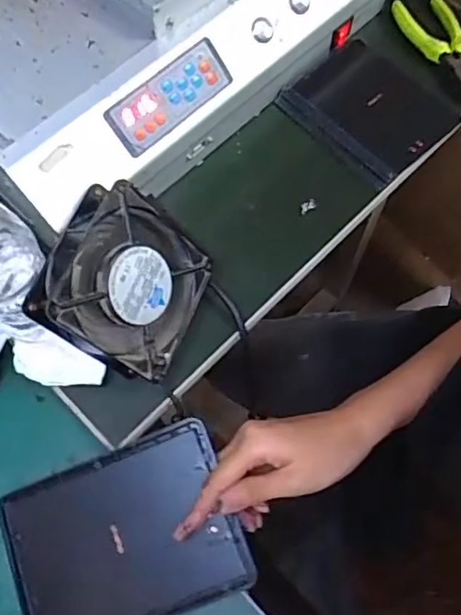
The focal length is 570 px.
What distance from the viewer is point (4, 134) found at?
1.442 ft

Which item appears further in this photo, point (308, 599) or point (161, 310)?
point (308, 599)

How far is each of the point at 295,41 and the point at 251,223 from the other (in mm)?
166

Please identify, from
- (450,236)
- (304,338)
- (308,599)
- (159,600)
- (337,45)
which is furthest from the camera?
(450,236)

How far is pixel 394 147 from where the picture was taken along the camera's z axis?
1.797ft

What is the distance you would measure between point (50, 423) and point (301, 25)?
1.360ft

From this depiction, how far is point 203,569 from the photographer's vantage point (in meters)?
0.400

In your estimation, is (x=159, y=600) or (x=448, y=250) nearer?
(x=159, y=600)

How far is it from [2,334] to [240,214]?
0.780ft

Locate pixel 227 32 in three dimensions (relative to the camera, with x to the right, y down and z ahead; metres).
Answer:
(-0.002, -0.236, 0.489)

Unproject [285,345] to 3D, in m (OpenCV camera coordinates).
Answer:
(0.067, 0.047, 0.709)

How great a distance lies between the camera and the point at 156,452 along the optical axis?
1.382 ft

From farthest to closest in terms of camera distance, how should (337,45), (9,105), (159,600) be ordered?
(337,45) → (9,105) → (159,600)

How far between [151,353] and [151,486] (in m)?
0.100

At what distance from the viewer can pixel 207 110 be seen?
0.489m

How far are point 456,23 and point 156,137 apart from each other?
1.181 ft

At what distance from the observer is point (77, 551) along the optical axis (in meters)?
0.413

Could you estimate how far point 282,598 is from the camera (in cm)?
54.4

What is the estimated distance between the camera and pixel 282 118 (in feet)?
1.931

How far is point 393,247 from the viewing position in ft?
3.405

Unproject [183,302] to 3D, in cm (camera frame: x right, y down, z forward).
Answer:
(-4.0, -0.5, 48.1)

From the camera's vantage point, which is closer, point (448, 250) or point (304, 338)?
point (304, 338)

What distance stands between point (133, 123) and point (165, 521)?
30.8 cm
